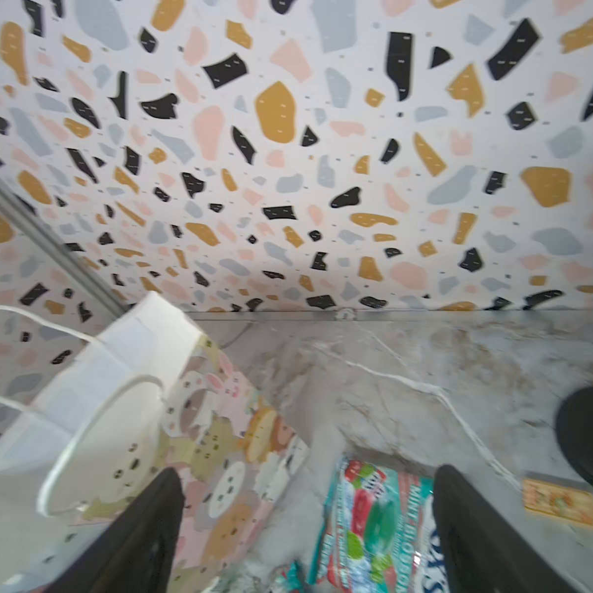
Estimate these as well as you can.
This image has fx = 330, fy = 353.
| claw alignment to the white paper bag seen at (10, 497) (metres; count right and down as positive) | -0.227, +0.158 |
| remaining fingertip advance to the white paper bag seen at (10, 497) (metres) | 0.103 |
